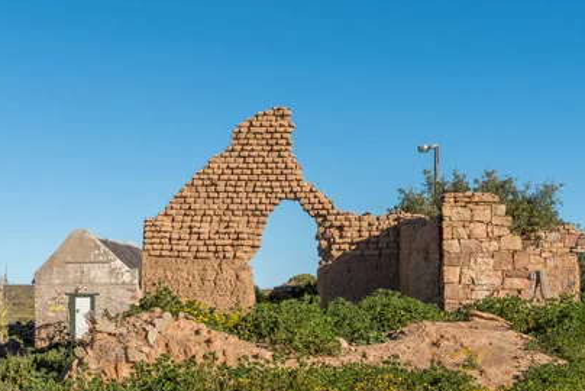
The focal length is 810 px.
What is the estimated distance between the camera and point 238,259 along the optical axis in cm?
1624

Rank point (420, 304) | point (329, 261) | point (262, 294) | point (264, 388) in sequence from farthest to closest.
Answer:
point (262, 294)
point (329, 261)
point (420, 304)
point (264, 388)

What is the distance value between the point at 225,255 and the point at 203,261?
46 cm

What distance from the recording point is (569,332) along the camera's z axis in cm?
1191

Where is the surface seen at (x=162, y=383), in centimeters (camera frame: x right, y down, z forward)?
(-147, 212, 911)

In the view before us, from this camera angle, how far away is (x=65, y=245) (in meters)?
14.9

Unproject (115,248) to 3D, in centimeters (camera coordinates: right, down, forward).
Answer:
(-354, 106, 1601)

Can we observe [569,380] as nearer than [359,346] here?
Yes

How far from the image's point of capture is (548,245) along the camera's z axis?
63.0 feet

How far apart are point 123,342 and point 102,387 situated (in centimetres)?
135

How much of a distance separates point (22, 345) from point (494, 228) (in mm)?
8816

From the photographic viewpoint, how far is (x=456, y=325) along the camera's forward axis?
1260 centimetres

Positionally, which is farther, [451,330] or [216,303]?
[216,303]

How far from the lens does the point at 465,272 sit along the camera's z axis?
49.5 feet

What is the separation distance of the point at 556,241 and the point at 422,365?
993cm

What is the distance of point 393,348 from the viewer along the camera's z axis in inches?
442

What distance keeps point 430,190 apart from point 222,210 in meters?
9.96

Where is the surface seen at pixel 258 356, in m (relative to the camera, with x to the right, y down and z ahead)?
(-0.44, 2.06, 10.30)

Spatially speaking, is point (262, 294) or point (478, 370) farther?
point (262, 294)

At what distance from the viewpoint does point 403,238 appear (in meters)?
16.3

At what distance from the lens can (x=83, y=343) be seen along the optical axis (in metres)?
10.7

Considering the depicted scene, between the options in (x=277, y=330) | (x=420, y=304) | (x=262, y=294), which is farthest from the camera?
(x=262, y=294)

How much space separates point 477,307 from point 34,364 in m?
7.42
